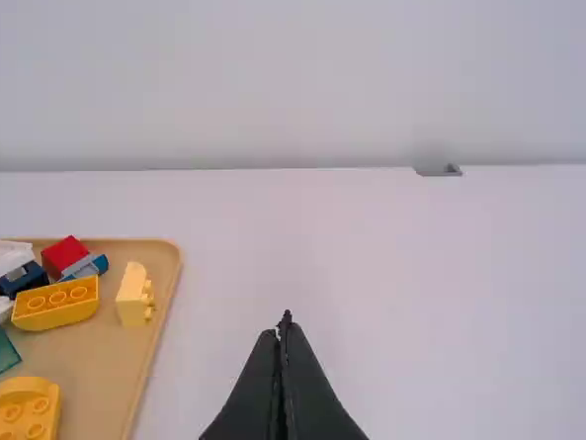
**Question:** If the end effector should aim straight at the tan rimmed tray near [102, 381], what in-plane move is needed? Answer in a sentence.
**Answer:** The planar move that aligns the end effector with the tan rimmed tray near [102, 381] is 0.130 meters left and 0.167 meters down.

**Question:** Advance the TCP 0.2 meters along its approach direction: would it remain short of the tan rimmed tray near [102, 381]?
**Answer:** No.

